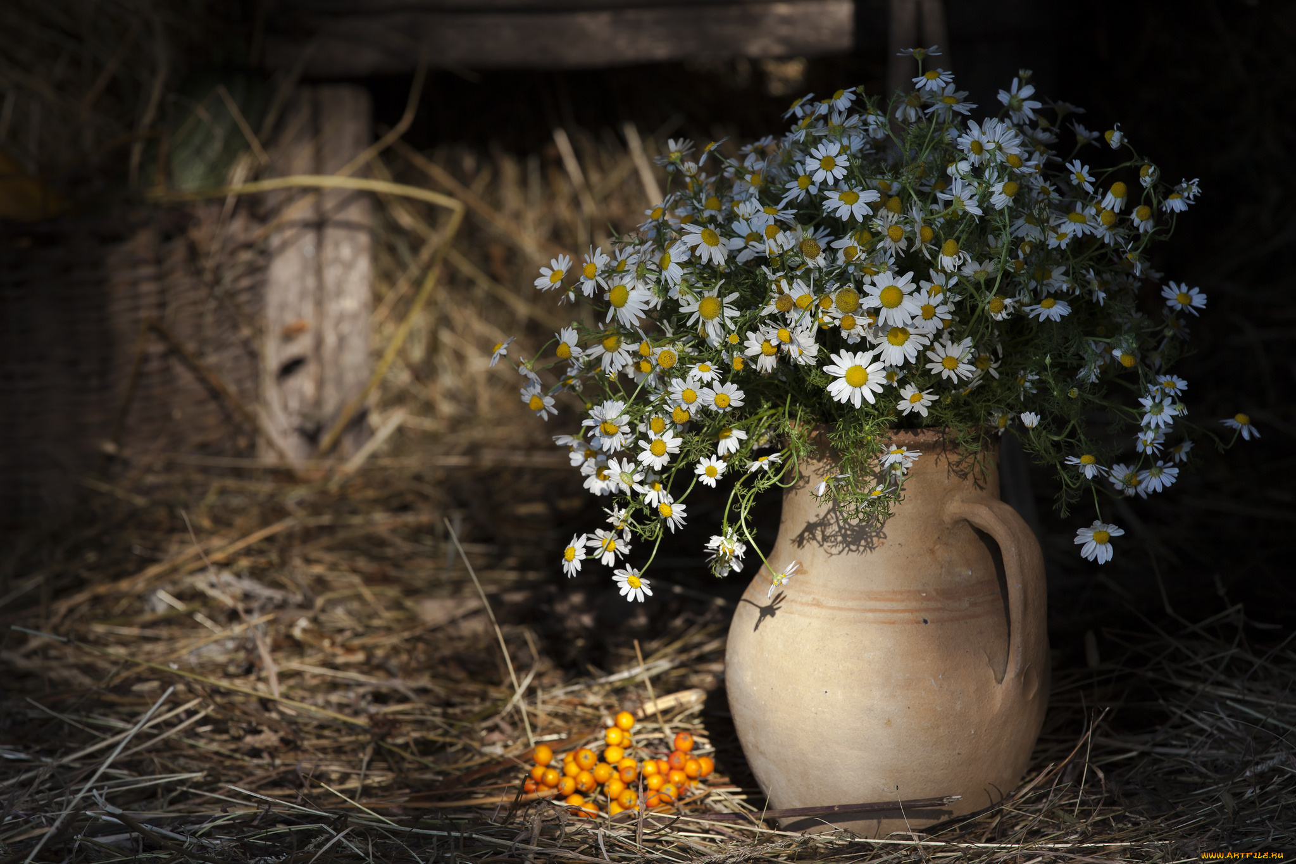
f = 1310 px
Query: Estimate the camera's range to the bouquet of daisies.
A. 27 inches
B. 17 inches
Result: A
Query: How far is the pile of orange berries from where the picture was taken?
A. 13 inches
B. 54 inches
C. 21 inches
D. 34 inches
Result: D
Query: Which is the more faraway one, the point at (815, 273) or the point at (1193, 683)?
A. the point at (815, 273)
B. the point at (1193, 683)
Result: B
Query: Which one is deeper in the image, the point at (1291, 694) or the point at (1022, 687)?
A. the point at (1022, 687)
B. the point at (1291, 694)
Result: B
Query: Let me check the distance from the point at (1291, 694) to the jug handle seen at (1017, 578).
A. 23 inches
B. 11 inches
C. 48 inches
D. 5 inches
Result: B
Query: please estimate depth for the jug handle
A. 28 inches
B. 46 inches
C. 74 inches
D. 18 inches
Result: A
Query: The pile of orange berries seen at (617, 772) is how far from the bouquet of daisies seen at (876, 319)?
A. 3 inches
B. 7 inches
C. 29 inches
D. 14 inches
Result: D
